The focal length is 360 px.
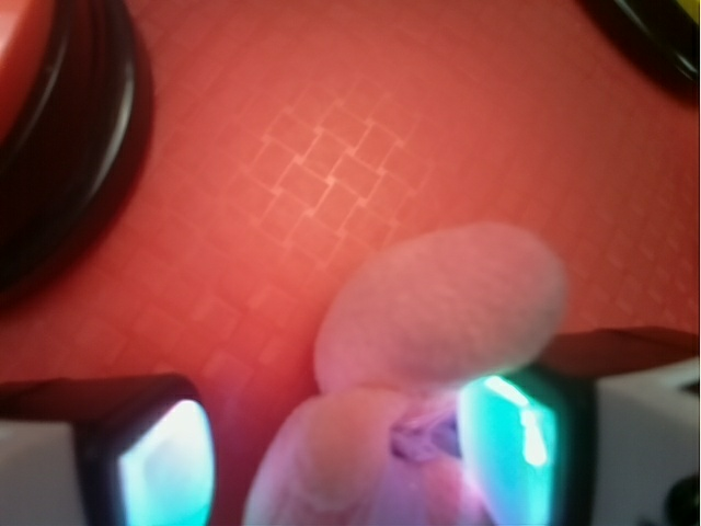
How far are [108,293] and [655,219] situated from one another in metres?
0.142

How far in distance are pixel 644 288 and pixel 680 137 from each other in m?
0.052

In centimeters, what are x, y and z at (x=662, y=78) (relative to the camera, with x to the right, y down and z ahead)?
(10.5, -6.0, 10.1)

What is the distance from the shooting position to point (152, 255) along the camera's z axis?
0.252 feet

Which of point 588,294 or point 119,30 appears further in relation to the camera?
point 588,294

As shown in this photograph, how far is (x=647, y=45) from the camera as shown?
0.098 meters

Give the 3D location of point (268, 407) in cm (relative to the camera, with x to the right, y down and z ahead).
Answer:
(-1.4, 3.0, 7.8)

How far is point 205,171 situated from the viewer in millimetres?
80

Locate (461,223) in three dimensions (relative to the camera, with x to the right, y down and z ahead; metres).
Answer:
(0.031, -0.011, 0.087)

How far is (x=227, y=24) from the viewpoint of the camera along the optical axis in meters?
0.085

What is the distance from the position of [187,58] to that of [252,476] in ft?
0.313

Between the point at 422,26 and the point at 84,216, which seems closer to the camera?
the point at 84,216

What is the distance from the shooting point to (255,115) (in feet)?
0.272

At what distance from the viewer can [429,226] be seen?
8.6cm

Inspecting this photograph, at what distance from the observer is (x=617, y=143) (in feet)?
0.313

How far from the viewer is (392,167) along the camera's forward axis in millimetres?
86

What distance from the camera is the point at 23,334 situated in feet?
0.234

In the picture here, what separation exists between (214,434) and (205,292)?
0.100 feet
